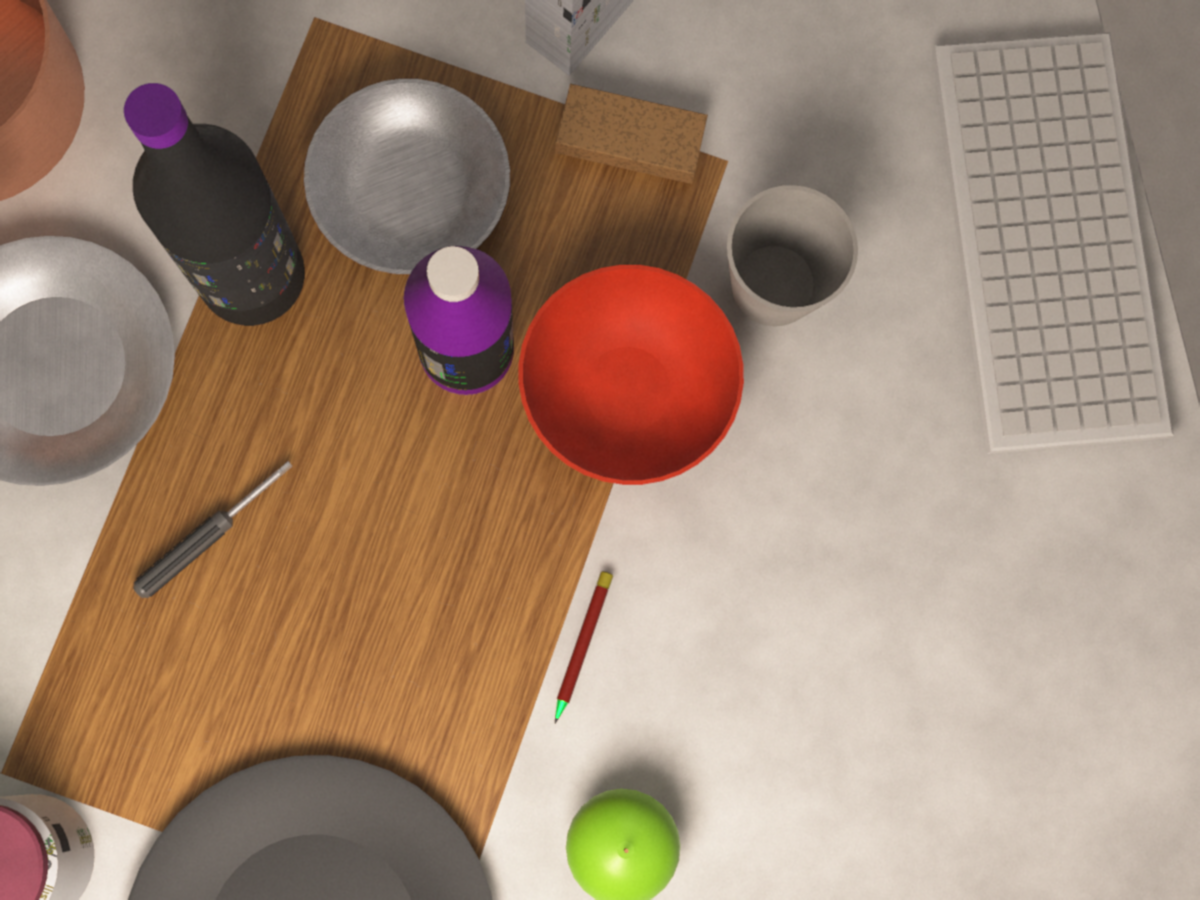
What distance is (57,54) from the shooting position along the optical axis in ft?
3.640

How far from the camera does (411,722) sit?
111.1cm

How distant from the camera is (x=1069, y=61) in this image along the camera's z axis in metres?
1.197

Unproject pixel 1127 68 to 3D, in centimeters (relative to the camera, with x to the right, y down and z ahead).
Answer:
(64.8, -46.8, 203.1)

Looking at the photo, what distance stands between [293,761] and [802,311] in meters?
0.446

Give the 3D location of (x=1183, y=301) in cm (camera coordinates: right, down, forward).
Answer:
(69.8, -17.8, 197.9)

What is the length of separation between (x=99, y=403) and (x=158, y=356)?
0.176 ft

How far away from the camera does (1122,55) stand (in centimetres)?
203.4

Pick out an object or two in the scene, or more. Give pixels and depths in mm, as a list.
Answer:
- bottle (461, 319): 1003 mm

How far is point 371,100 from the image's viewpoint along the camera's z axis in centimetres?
116.5

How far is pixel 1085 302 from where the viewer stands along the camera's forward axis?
116.4cm

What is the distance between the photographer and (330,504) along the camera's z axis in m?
1.136

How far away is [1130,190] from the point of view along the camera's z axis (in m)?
1.184

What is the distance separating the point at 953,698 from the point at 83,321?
653 millimetres

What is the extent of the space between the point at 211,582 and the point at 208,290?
0.655 ft
